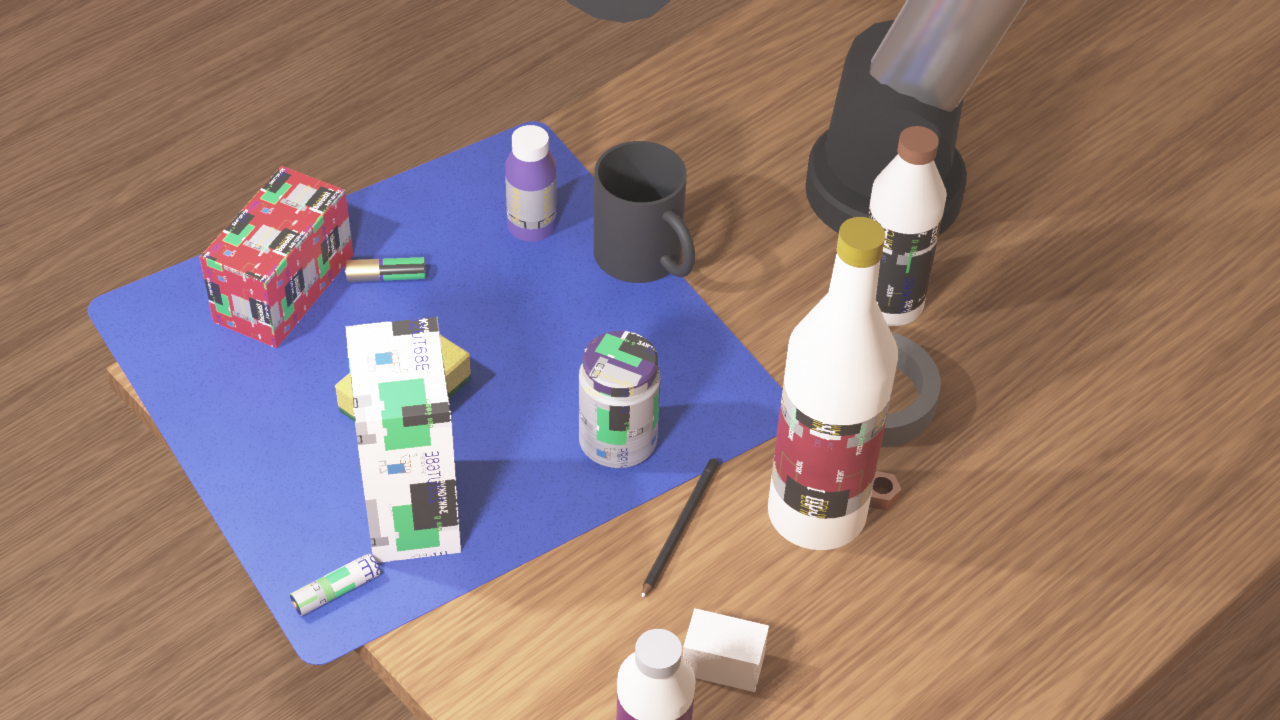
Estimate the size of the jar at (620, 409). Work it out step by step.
Physical size ≈ 10.9 cm
Edge pixels: (620, 331), (620, 467)
Size in pixels = 467 − 331 = 136 px
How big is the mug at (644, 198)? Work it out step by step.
Physical size ≈ 11.7 cm
Edge pixels: (644, 141), (644, 282)
Size in pixels = 282 − 141 = 141 px
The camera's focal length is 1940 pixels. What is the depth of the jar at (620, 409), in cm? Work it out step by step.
Depth = focal length × physical size ÷ size in pixels = 1940 × 10.9 ÷ 136 = 155.5 cm
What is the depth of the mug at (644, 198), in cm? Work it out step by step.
Depth = focal length × physical size ÷ size in pixels = 1940 × 11.7 ÷ 141 = 161.0 cm
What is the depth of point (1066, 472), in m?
1.516
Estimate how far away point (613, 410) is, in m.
1.445
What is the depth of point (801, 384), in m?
1.336
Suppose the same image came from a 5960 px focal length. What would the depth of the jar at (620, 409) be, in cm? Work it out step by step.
Depth = focal length × physical size ÷ size in pixels = 5960 × 10.9 ÷ 136 = 477.7 cm
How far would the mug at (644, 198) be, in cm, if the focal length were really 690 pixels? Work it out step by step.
Depth = focal length × physical size ÷ size in pixels = 690 × 11.7 ÷ 141 = 57.3 cm
